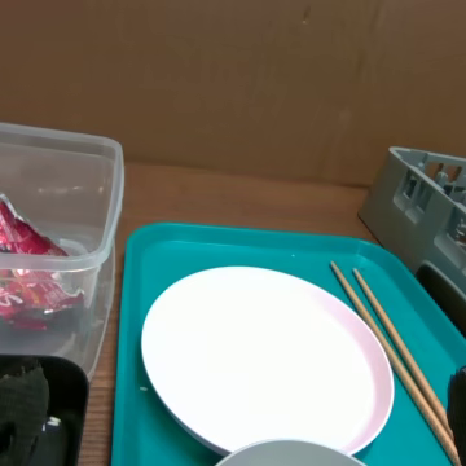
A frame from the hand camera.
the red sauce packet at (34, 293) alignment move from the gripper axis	left by 4.5 in; down by 2.1 in
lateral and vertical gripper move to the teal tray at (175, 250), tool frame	left by 2.9 in; down by 5.1 in
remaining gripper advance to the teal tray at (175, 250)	11.9 in
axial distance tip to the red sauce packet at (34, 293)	4.5 in
